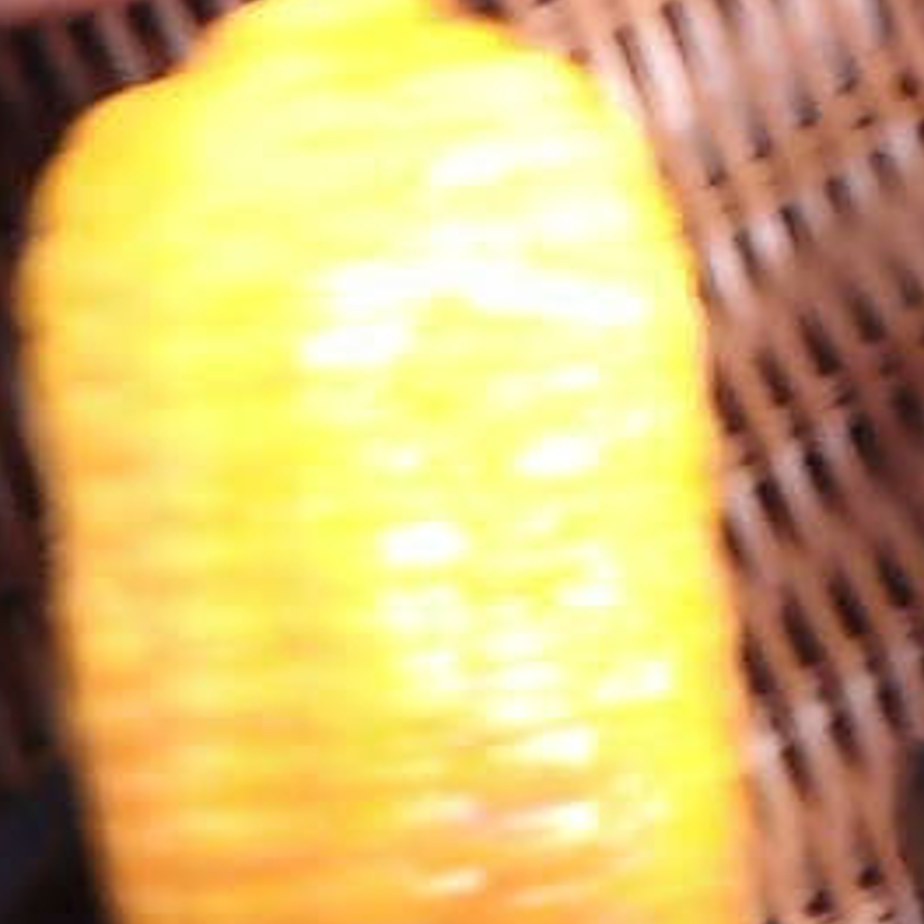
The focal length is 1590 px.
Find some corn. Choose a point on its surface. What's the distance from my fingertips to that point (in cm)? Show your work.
Where the fingertips would meet: at (525, 793), depth: about 12.3 cm
Corn: at (358, 306), depth: about 9.5 cm
Forward = object depth - fingertip depth = 9.5 - 12.3 = -2.8 cm
Right of the fingertips: about -1.0 cm
Down from the fingertips: about -3.6 cm
Straight-line distance = sqrt(forward^2 + right^2 + down^2) = sqrt((-2.8)^2 + (-1.0)^2 + (-3.6)^2) = 4.7 cm
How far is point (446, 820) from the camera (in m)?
0.089
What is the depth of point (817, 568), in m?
0.153
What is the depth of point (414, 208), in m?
0.098
